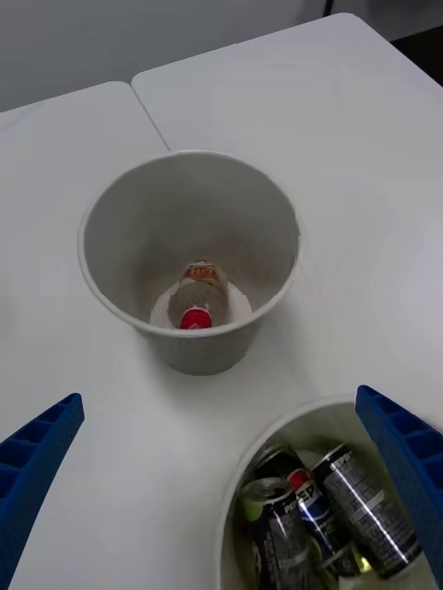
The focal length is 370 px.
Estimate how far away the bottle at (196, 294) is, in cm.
44.7
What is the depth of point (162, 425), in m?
0.469
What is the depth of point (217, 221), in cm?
45.6
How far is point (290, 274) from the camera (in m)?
0.313
